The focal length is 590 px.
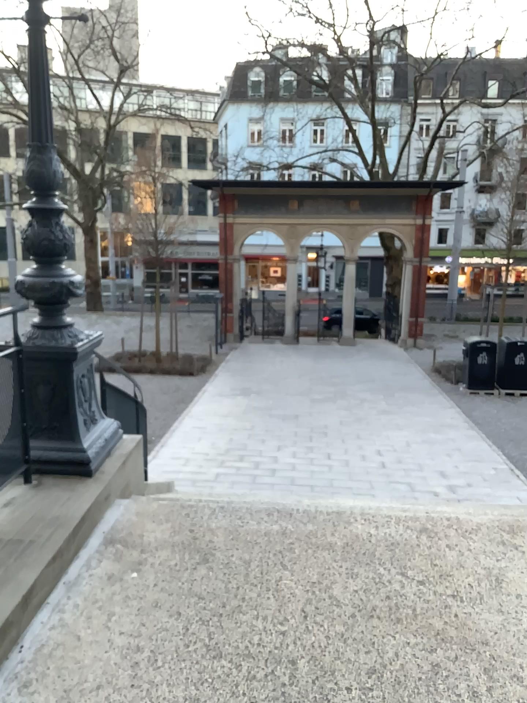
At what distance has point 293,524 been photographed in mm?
3225

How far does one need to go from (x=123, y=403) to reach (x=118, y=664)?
2760mm

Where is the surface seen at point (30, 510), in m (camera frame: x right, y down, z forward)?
(-1.18, 0.84, 2.98)

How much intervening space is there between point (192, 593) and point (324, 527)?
0.88 meters

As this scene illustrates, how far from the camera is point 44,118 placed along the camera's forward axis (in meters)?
3.31

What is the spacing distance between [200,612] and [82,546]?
0.79 metres

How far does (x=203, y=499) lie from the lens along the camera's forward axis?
3.48 meters

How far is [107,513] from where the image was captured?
3324 mm

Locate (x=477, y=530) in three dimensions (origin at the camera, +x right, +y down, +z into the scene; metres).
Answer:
(1.17, 1.01, 3.20)

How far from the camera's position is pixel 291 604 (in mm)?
2539

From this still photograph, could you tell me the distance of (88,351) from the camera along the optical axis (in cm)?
366

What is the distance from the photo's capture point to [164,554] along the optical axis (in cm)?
291

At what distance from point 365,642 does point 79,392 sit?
2.15m

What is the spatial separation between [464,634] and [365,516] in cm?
102

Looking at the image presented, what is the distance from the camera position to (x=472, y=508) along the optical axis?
3.48m

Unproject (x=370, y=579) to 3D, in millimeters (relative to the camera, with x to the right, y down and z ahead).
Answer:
(501, 1092, 2729)

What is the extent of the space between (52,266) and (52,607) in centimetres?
184

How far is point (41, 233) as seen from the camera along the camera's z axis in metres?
3.38
